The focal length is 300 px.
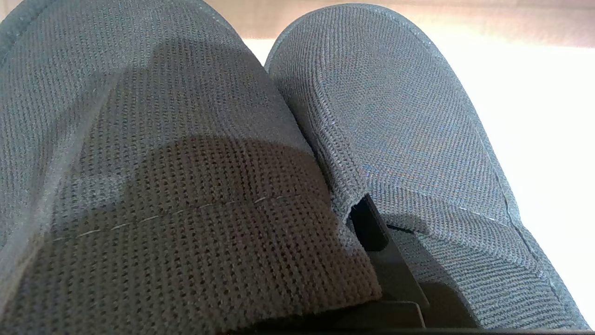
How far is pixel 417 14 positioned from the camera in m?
0.500

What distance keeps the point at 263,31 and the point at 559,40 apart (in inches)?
20.36

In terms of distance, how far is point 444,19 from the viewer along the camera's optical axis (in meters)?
0.510

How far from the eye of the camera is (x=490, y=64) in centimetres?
52.3

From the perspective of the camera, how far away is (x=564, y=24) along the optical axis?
1.688ft

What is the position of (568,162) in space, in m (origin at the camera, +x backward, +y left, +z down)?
(-0.555, -0.506, -0.008)

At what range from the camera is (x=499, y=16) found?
0.509 meters

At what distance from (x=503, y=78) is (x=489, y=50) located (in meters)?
0.056

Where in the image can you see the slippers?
[209, 154]

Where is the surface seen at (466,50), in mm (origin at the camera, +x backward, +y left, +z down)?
(-518, -292, -203)

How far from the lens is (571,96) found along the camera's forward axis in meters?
0.535

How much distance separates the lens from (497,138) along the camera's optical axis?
0.543 m

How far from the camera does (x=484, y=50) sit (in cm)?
51.9

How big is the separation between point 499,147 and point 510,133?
0.031 metres

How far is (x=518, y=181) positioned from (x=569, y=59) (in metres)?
0.230
